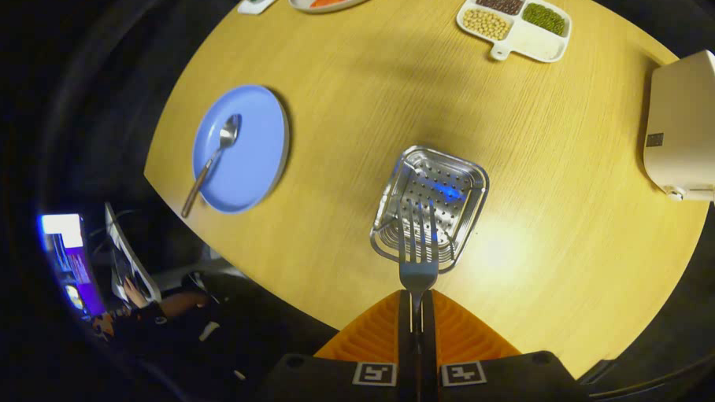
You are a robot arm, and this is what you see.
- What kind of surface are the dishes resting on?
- They are on a light yellowish tabletop with a wood-like grain and a curved edge.
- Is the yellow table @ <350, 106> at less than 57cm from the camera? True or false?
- true
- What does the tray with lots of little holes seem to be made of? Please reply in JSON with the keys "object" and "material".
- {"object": "perforated tray", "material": "shiny metal"}
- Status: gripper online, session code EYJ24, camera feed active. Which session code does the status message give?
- EYJ24
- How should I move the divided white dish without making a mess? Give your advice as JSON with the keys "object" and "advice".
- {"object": "divided white dish", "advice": "Keep it level and move it slowly so the small grains or beans in it don't spill."}
